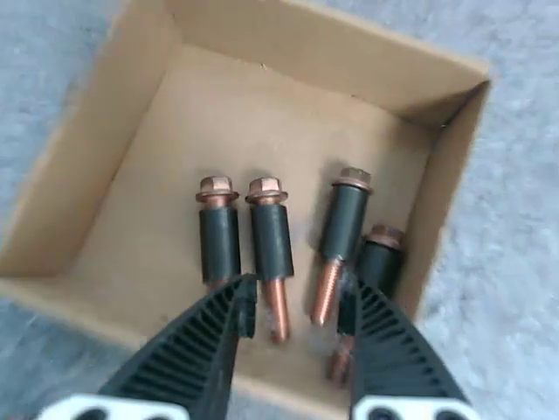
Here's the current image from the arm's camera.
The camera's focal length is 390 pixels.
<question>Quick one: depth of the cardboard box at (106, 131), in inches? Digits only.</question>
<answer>7.1</answer>
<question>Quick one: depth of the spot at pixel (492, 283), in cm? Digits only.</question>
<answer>19.2</answer>
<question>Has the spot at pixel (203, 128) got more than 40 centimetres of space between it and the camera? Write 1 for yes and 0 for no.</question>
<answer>0</answer>
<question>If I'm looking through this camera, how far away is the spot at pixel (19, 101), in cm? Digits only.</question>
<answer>20.8</answer>
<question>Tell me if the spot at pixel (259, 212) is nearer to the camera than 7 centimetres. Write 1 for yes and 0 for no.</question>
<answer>0</answer>
